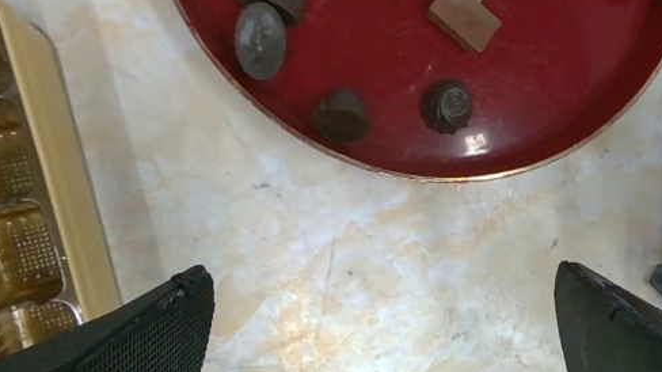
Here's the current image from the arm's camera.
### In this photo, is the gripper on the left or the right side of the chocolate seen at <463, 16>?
left

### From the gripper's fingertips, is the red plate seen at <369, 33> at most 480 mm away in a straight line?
yes

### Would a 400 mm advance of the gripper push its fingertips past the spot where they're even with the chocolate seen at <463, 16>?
yes

